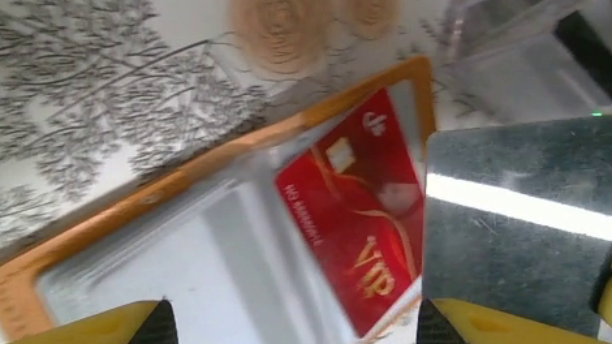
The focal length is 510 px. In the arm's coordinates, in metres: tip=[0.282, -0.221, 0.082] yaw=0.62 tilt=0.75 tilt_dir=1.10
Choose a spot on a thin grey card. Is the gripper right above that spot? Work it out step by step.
Thin grey card: at (524, 216)
Where the gripper would land: (167, 248)
Offset right in the picture ≈ 0.076 m
Offset up in the picture ≈ 0.006 m
Picture right, in the arm's axes = (cos(yaw), sin(yaw)) = (cos(0.62), sin(0.62)) = (0.814, 0.581)
Picture up, in the arm's axes = (-sin(yaw), cos(yaw)) = (-0.581, 0.814)
Move = offset right × picture right + offset up × picture up = 0.076 × (0.814, 0.581) + 0.006 × (-0.581, 0.814) = (0.058, 0.049) m
Goal = tip + move = (0.282, -0.221) + (0.058, 0.049) = (0.340, -0.172) m
Length of the move = √(0.058² + 0.049²) = 0.076 m
Lined up (within 0.02 m)? 0.076 ≥ 0.02, so no
